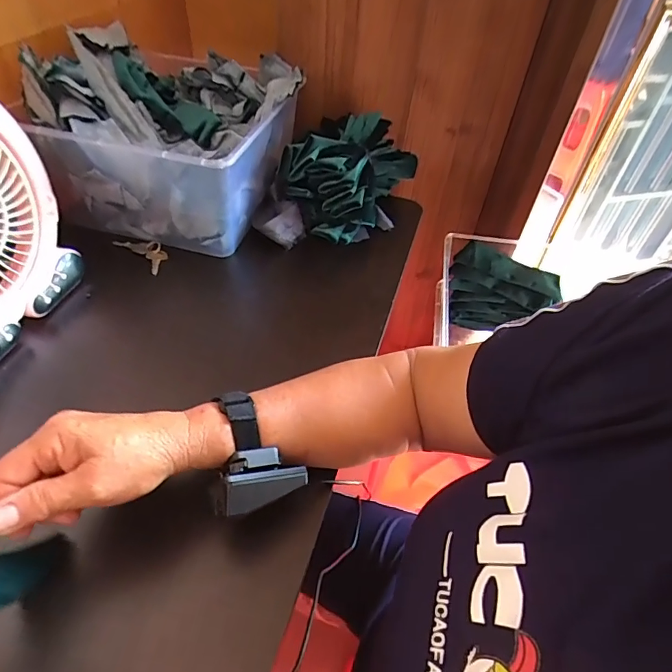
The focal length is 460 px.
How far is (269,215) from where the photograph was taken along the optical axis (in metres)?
0.624

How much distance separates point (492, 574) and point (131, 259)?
540 millimetres

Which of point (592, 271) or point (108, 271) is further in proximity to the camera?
point (592, 271)

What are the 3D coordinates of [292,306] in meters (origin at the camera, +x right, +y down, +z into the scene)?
(-0.053, -0.035, 0.553)

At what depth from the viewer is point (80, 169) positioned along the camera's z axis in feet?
1.783

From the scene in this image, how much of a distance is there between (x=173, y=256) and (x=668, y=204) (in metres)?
0.818

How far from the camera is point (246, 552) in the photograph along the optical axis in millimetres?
368

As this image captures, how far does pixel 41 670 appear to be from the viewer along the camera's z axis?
0.301 metres

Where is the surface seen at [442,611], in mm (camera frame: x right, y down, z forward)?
(53, 138, 229)

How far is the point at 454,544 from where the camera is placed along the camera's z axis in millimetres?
246

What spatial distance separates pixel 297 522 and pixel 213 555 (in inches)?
2.76

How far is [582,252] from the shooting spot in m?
0.885

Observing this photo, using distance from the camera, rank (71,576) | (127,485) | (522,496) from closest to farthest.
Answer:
(522,496)
(127,485)
(71,576)

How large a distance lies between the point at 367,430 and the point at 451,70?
62.1 centimetres

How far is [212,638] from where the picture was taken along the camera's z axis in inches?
13.25

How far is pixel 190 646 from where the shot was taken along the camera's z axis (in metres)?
0.332

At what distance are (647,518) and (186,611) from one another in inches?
12.47

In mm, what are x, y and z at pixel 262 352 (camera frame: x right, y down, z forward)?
(-86, 19, 537)

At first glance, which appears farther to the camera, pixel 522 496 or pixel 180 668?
pixel 180 668

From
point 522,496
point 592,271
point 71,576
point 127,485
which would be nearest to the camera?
point 522,496

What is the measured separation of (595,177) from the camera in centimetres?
71.9

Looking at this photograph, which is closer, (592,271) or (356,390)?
(356,390)

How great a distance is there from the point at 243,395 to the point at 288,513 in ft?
0.358
